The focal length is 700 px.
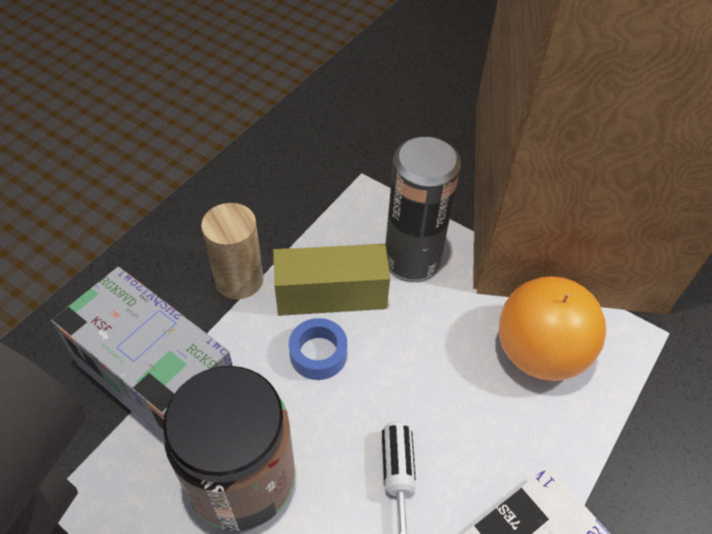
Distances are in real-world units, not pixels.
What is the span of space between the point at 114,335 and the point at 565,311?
0.339m

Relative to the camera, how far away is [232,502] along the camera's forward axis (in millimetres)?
453

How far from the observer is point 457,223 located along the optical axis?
0.686m

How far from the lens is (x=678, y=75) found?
42.9 cm

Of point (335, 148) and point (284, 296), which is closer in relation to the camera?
point (284, 296)

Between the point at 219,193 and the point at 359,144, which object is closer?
the point at 219,193

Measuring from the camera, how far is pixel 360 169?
0.726m

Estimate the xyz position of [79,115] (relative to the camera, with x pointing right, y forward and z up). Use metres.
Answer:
(-0.765, 1.946, 0.420)

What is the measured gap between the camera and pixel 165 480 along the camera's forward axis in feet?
1.735

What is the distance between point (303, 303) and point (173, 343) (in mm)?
127

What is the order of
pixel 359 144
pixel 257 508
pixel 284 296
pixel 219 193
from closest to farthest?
pixel 257 508
pixel 284 296
pixel 219 193
pixel 359 144

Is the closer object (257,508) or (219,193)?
(257,508)

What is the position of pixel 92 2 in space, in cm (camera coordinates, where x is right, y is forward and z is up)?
(-84.9, 226.2, 85.2)

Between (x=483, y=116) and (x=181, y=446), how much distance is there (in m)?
0.444

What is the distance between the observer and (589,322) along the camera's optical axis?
1.760ft

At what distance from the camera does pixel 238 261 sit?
584 millimetres

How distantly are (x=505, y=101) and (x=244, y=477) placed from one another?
347 mm

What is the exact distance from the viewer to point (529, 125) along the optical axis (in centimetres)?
47.4

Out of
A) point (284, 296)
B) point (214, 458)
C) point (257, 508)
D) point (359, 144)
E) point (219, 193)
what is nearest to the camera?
point (214, 458)

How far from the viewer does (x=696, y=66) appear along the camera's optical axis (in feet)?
1.387

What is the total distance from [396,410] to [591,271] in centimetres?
20.1

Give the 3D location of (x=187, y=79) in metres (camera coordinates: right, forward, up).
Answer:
(-0.491, 2.047, 0.545)

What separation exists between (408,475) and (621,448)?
175 mm
